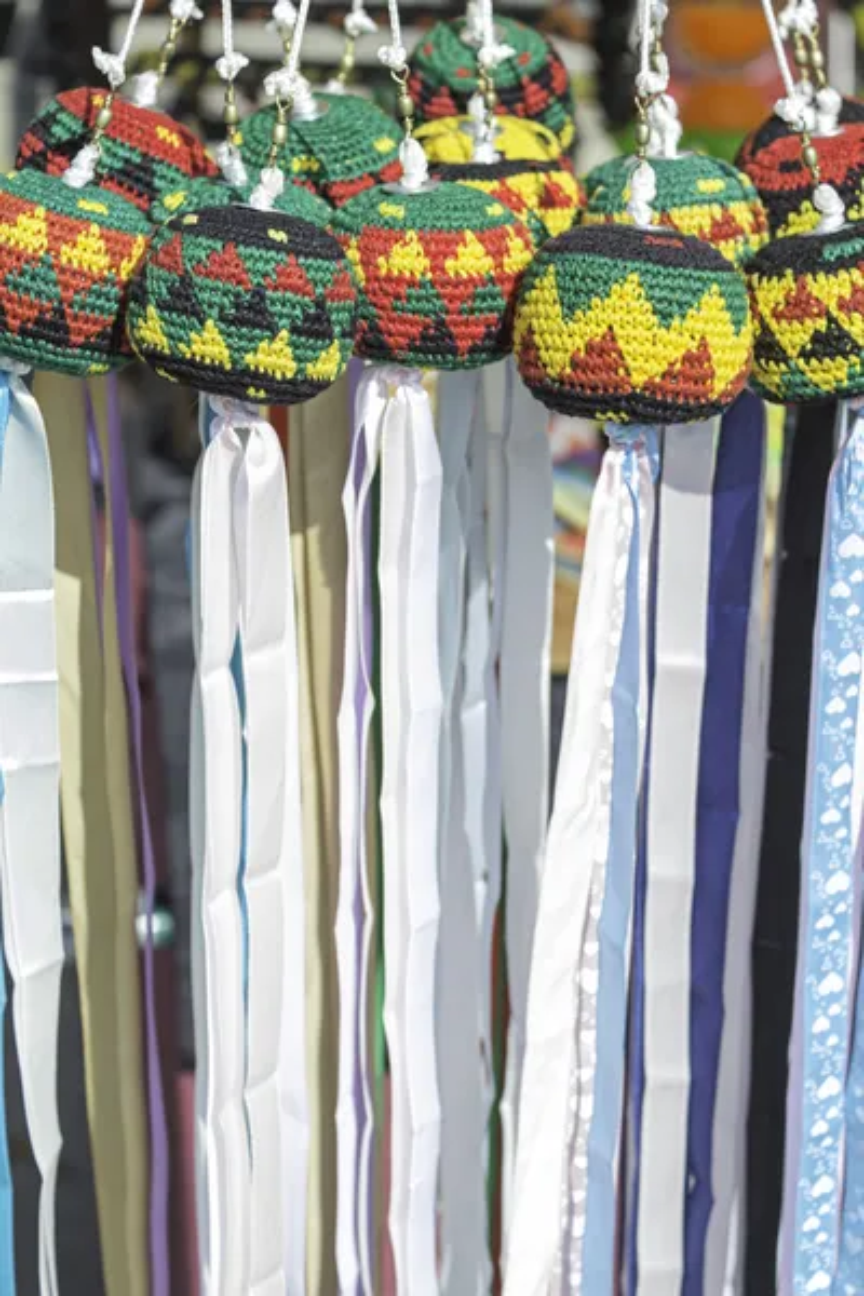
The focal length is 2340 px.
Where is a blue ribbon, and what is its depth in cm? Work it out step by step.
Pixel: (722, 793)
Edge pixels: (690, 1292), (748, 392)
Span in the image = sqrt((748 - 690)**2 + (1292 - 392)**2) = 902 px
Actual span ~ 26.5 cm
Distance = focal length * actual span / span in the image = 2340 * 26.5 / 902 = 68.7 cm
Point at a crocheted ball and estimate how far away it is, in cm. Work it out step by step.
Pixel: (633, 327)
Edge pixels: (517, 312), (750, 342)
Span in the image = sqrt((750 - 517)**2 + (342 - 312)**2) = 235 px
Actual span ~ 5.9 cm
Distance = focal length * actual span / span in the image = 2340 * 5.9 / 235 = 58.7 cm
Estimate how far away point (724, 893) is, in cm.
69.1
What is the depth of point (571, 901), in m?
0.643
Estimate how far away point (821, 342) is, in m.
0.604
